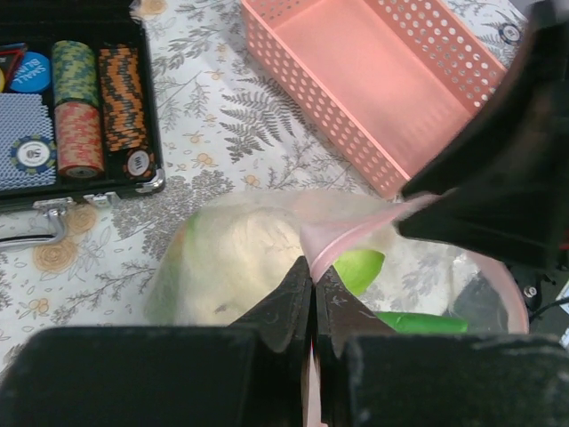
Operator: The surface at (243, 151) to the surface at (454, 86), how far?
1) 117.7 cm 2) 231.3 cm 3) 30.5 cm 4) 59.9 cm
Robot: 3
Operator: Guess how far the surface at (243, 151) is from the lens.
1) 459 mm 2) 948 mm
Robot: 1
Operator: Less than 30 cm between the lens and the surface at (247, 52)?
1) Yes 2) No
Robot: 2
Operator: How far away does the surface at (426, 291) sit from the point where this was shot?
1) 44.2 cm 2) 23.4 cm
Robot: 1
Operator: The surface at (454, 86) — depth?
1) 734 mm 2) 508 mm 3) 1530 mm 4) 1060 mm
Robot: 2
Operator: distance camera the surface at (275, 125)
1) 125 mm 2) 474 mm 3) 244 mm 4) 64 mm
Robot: 2
